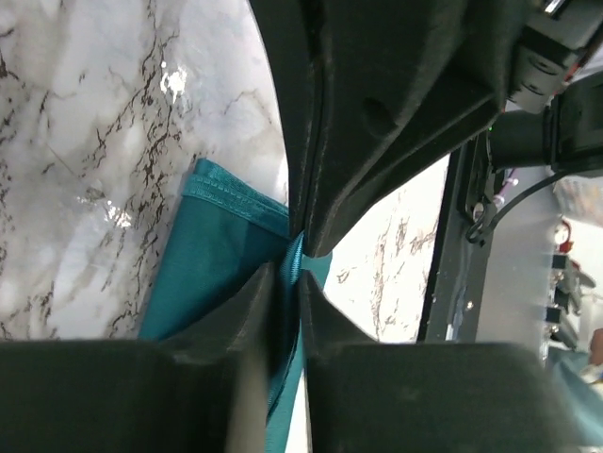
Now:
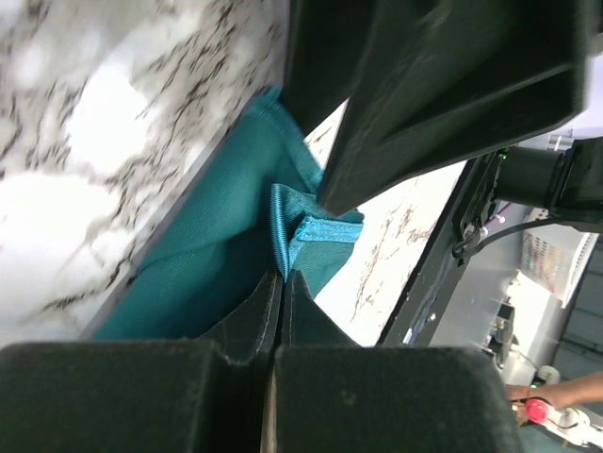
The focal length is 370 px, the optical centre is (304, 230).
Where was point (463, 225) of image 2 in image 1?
[469, 209]
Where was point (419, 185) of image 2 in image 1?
[404, 197]
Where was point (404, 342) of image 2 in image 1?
[447, 339]
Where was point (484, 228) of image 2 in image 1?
[499, 197]
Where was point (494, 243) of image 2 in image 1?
[514, 207]
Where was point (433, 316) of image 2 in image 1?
[470, 304]
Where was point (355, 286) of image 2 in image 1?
[370, 316]
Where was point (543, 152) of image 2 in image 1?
[526, 112]
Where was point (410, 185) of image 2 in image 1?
[392, 203]
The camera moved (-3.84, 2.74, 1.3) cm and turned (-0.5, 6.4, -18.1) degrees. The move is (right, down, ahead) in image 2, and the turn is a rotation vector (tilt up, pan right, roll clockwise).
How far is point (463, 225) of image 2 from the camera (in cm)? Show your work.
Match in image 1: (469, 209)
Lens distortion: small
With the camera's turn undone = (469, 209) rotated by (0.5, -6.4, 18.1) degrees = (421, 251)
Parallax in x = 421 - 463 = -42 px
Pixels from centre = 421 - 304 = 117 px
Depth = (focal length · move right - pixels from centre · move ahead) / parallax = (370 · (-3.84) - 117 · 1.3) / (-42) = (-1420.8 - 152.1) / (-42) = -1572.9 / (-42) = 37.5 cm
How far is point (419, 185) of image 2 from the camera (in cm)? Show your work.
Match in image 1: (404, 197)
Lens distortion: small
With the camera's turn undone = (404, 197) rotated by (0.5, -6.4, 18.1) degrees = (367, 220)
Parallax in x = 367 - 419 = -52 px
Pixels from centre = 367 - 304 = 63 px
Depth = (focal length · move right - pixels from centre · move ahead) / parallax = (370 · (-3.84) - 63 · 1.3) / (-52) = (-1420.8 - 81.9) / (-52) = -1502.7 / (-52) = 28.9 cm
